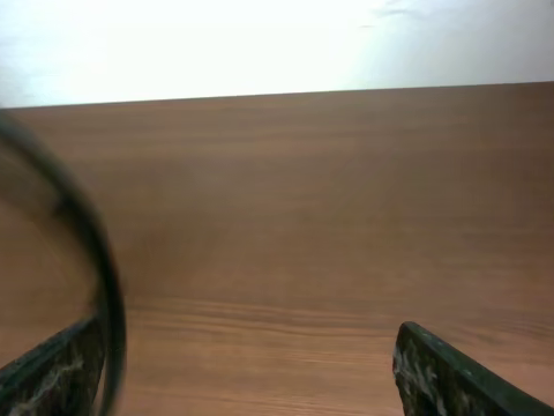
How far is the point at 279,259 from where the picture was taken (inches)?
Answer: 18.6 in
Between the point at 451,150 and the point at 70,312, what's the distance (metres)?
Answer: 0.561 m
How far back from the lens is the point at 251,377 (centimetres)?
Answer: 39.3 cm
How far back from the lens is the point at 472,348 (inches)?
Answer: 15.7 in
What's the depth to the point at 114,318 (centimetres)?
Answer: 43.8 cm
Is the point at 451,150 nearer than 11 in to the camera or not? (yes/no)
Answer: no
